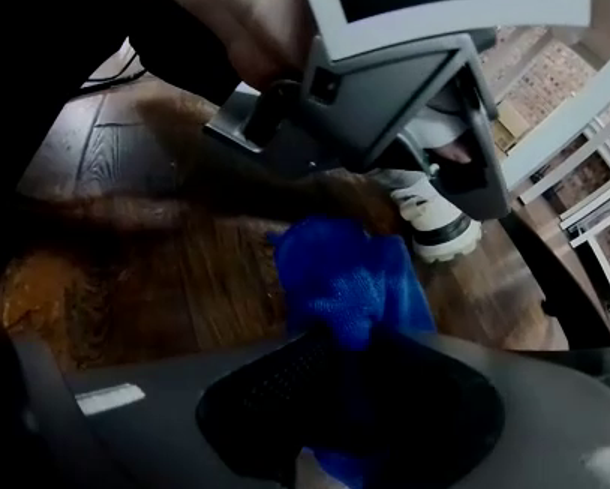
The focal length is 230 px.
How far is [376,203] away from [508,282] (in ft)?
1.163

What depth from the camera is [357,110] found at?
0.238 feet

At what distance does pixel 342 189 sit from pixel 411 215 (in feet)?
0.327

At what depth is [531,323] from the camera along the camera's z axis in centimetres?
32.5

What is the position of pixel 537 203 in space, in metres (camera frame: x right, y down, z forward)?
(1.467, -0.218, 0.962)

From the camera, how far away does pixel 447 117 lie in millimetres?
75

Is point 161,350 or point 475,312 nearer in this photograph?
point 161,350

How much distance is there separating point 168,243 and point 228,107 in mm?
125

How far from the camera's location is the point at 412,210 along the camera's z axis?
0.860 feet

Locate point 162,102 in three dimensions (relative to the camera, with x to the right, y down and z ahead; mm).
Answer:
(-198, -177, 250)

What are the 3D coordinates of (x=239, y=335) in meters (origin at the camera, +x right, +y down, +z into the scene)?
(-0.053, 0.071, 0.176)

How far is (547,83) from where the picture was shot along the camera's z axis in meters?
1.053

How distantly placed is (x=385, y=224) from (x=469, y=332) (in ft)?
0.656

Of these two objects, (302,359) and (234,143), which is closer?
(302,359)

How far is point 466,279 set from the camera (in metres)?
0.313

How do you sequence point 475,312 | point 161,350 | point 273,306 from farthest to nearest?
point 475,312 → point 273,306 → point 161,350

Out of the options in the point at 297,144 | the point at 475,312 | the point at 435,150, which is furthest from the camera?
the point at 475,312

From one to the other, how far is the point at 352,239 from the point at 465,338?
0.929ft

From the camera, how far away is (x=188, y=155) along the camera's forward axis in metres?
0.232

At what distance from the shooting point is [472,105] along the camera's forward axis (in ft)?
0.205

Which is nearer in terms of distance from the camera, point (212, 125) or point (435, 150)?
point (435, 150)

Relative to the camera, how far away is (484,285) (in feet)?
1.066

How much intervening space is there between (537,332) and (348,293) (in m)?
0.551
